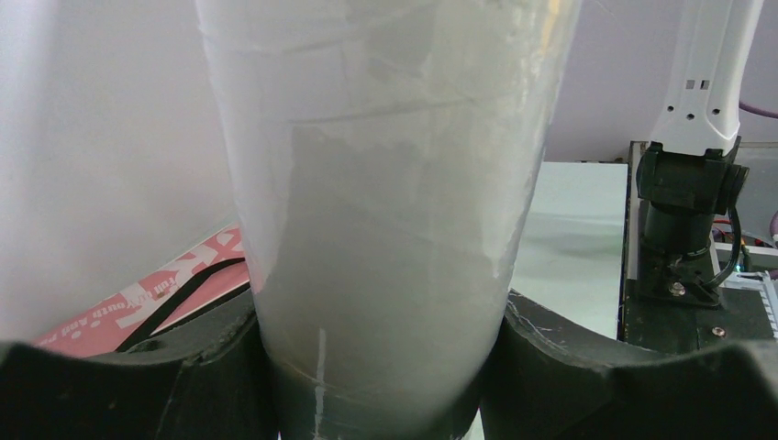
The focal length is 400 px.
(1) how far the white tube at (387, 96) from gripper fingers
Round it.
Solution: 0.10 meters.
